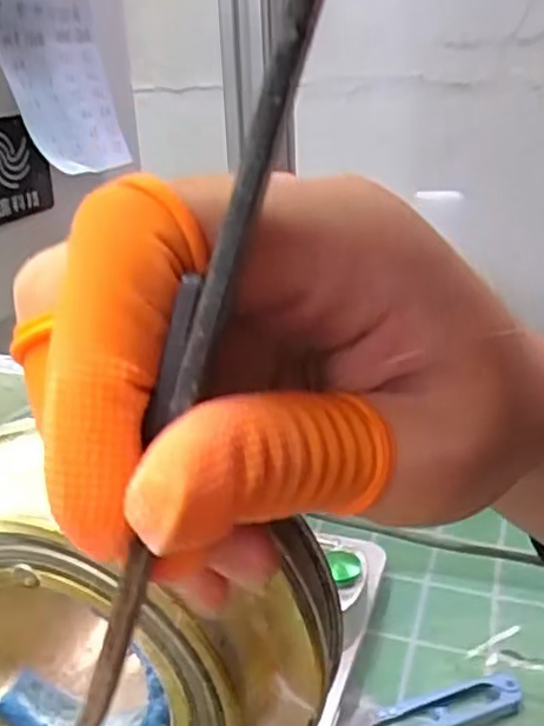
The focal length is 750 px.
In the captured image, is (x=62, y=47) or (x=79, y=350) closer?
(x=79, y=350)

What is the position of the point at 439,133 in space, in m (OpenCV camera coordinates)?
(0.147, -0.202, 0.659)

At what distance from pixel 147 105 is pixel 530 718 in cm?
60.5

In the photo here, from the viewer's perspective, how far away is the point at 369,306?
5.12 inches

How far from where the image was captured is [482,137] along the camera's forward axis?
651 mm

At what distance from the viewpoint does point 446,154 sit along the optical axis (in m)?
0.665

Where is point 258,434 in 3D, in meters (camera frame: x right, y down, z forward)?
(-0.002, 0.011, 0.111)

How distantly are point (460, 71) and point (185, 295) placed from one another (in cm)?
58.4

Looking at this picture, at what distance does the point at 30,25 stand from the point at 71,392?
9.70 inches

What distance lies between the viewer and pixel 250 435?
109mm

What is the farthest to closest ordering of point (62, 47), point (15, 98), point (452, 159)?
point (452, 159)
point (62, 47)
point (15, 98)

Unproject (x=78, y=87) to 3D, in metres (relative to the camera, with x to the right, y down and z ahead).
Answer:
(-0.086, -0.122, 0.329)

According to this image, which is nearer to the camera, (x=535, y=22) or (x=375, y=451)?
(x=375, y=451)

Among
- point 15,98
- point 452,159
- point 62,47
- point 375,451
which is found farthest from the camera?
point 452,159

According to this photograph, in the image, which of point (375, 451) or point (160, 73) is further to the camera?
point (160, 73)

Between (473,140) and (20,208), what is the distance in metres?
0.464

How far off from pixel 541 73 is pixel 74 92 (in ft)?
1.522

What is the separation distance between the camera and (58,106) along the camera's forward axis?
1.020ft

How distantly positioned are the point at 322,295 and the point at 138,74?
620 millimetres

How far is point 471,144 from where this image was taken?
64.7 cm

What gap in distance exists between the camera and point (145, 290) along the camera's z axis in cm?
10.9

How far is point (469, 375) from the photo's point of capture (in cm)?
14.2

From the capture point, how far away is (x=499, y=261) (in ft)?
2.207
